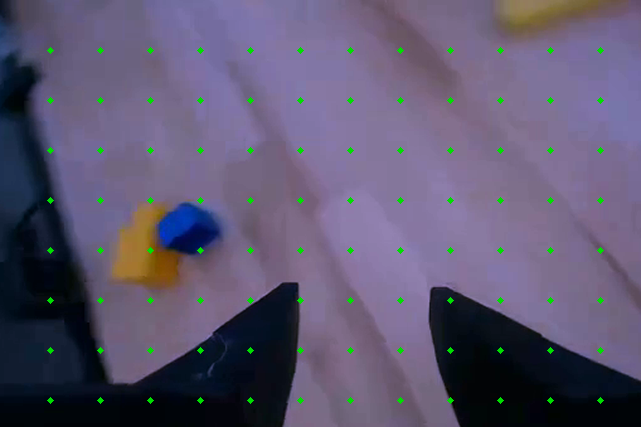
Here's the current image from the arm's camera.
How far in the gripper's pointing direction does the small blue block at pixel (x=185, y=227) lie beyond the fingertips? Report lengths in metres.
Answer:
Roughly 0.170 m
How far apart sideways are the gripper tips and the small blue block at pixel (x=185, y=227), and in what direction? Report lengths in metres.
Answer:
Left by 0.111 m
